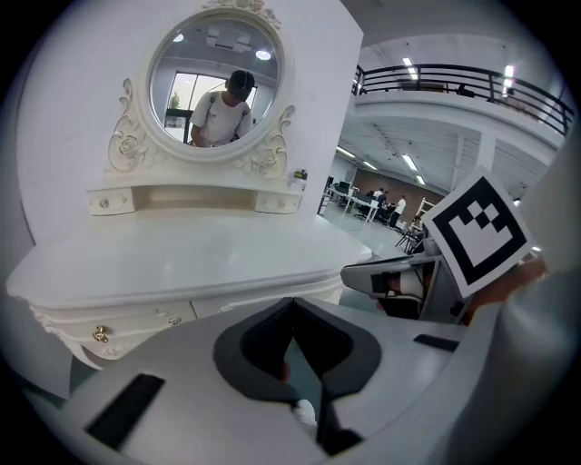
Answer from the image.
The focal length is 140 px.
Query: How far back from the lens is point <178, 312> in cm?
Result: About 17.8 centimetres.
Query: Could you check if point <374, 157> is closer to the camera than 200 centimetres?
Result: Nope
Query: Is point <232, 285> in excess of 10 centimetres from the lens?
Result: Yep
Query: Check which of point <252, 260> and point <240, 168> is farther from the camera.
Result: Point <240, 168>.
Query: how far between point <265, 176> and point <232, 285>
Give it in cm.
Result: About 45.7 centimetres, straight-line.
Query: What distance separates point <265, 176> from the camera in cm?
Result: Depth: 52.9 centimetres.
